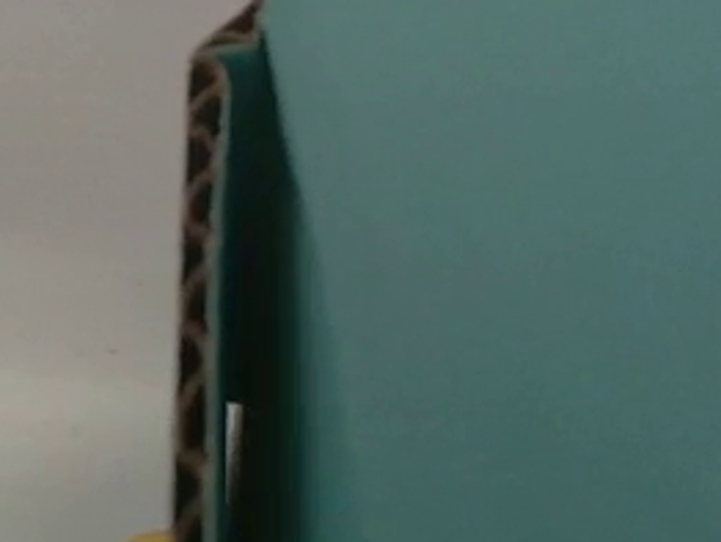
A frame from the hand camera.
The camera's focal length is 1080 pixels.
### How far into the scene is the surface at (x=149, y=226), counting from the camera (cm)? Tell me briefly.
Looks like 20 centimeters.

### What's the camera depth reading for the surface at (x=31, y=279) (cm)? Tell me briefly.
Roughly 19 centimeters from the viewpoint.

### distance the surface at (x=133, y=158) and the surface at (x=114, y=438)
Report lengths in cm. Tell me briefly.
They're about 5 centimeters apart.

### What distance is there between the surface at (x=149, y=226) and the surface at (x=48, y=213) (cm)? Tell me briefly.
I'd say 2 centimeters.

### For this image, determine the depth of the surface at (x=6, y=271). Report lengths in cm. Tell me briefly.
It's about 19 centimeters away.

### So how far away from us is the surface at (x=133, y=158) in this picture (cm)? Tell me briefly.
Depth: 20 centimeters.

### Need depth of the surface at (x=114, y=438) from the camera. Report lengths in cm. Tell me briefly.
19 centimeters.

